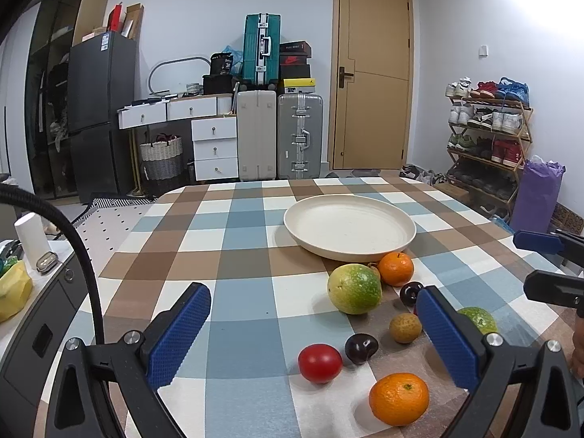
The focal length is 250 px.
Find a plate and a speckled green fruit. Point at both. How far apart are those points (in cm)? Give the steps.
Plate: pixel (341, 227), depth ≈ 38.7 cm
Speckled green fruit: pixel (354, 291), depth ≈ 20.4 cm
Difference across the image ≈ 4.5 cm
Depth difference = 38.7 - 20.4 = 18.3 cm
Straight-line distance = √(difference across the image² + depth difference²) = √(4.5² + 18.3²) = 18.8 cm
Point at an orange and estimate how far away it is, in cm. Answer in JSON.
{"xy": [399, 398], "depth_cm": 11.4}
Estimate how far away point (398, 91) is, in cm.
230.0
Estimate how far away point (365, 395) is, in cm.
14.4
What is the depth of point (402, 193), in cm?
56.5
